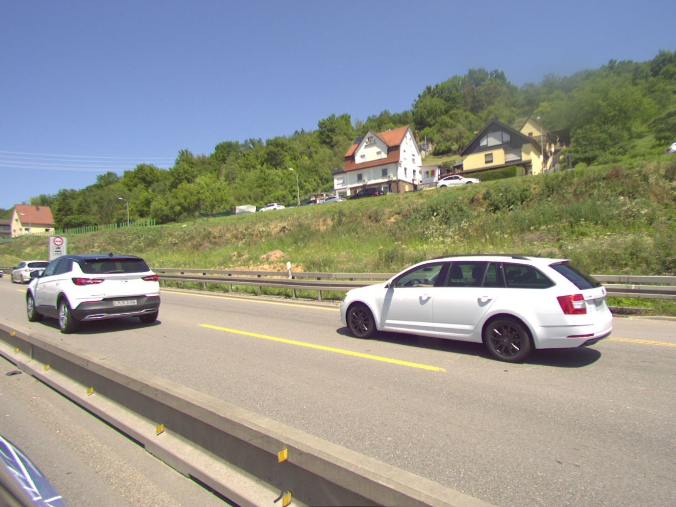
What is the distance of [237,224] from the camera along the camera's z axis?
176 feet

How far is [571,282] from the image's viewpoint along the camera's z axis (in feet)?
17.4

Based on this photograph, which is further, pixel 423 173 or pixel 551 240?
pixel 423 173

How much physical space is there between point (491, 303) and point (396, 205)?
35.3 metres

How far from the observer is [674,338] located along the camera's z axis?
15.1ft

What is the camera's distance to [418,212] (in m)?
35.7

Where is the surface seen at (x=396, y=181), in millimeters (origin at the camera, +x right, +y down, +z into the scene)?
(9080, -10783, 64481)

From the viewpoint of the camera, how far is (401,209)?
38.7 meters

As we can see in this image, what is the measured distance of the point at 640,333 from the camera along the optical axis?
4.69 metres

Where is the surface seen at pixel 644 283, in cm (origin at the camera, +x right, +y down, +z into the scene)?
(361, 34, 483)

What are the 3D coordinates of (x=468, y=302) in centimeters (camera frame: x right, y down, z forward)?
(190, 70, 608)

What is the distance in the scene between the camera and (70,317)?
8404 mm

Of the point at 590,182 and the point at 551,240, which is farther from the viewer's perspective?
the point at 590,182

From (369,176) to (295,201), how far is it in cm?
1789

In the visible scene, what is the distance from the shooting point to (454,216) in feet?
104

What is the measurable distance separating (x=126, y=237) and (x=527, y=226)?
191 feet

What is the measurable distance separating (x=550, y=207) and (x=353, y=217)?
1842 cm

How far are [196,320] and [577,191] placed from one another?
2592 centimetres

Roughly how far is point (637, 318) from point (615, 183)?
83.9 feet

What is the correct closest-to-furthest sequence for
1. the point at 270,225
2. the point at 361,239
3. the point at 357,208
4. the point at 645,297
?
the point at 645,297
the point at 361,239
the point at 357,208
the point at 270,225

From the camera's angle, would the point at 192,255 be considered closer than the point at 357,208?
No

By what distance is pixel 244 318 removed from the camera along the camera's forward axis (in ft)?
33.7

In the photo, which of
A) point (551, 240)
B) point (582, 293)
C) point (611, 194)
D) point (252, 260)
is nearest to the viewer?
point (582, 293)
